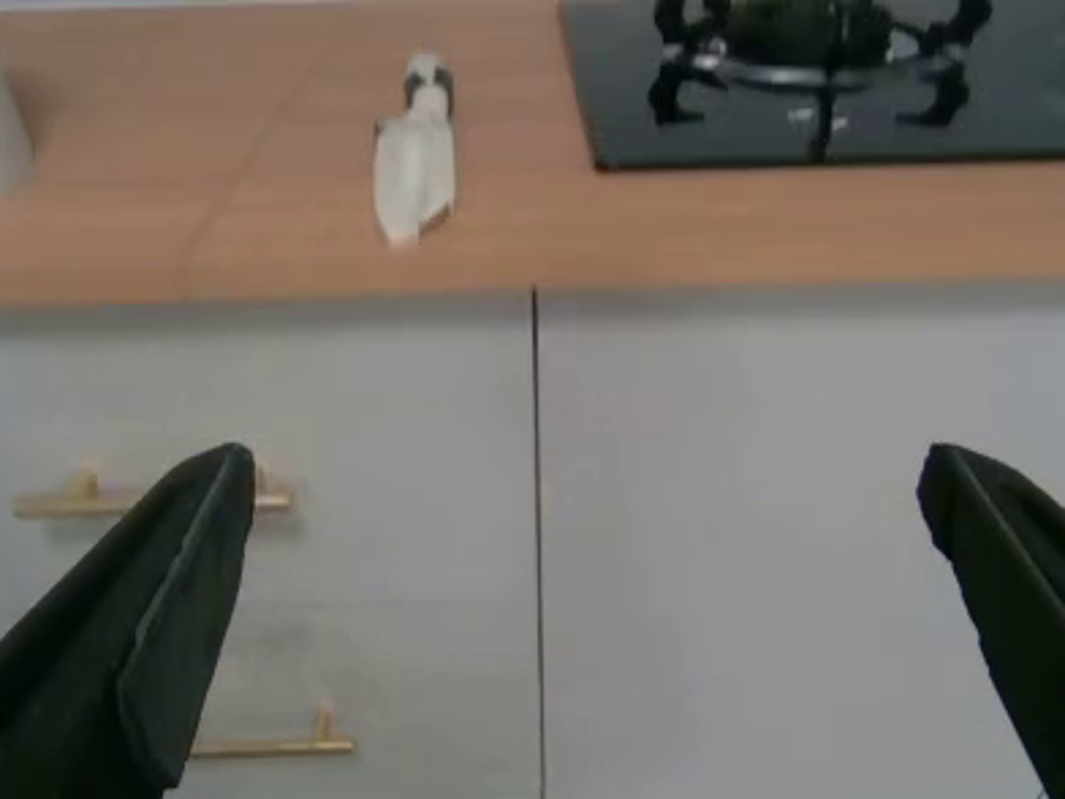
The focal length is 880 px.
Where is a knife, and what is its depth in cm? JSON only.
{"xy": [417, 158], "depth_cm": 42.7}
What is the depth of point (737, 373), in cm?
40.8
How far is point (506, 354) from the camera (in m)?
0.40
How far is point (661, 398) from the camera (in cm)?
41.8
